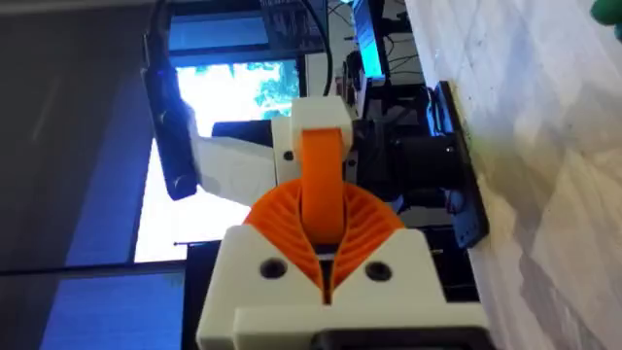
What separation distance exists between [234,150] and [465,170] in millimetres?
251

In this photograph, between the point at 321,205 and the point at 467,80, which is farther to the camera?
the point at 467,80

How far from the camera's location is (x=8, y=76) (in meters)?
2.731

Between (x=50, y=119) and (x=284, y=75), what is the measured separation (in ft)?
5.829

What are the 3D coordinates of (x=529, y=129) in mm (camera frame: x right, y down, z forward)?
(167, -29, 279)

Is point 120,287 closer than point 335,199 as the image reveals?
No

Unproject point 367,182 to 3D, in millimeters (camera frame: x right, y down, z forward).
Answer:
(55, 16, 379)

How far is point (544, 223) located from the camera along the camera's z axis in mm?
268

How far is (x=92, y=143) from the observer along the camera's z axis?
101.36 inches

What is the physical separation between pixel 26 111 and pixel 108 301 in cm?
157.6

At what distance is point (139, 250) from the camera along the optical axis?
2.404 meters

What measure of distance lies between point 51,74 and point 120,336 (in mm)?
2022

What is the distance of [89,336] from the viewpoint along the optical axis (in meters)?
2.177

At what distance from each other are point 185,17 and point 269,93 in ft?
3.208

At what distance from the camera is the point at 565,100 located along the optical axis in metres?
0.235

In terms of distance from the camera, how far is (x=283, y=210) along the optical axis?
5.68 inches

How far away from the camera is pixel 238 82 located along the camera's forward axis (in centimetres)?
292.6

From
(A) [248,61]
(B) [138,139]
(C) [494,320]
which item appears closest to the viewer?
(C) [494,320]

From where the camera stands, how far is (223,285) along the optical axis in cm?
11.0

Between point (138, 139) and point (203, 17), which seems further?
point (203, 17)

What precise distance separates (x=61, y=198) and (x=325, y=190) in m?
2.916

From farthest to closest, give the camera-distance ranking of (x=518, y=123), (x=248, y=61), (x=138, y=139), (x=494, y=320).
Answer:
1. (x=248, y=61)
2. (x=138, y=139)
3. (x=494, y=320)
4. (x=518, y=123)

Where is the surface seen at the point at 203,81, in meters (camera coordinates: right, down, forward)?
(-0.930, -0.708, 2.933)
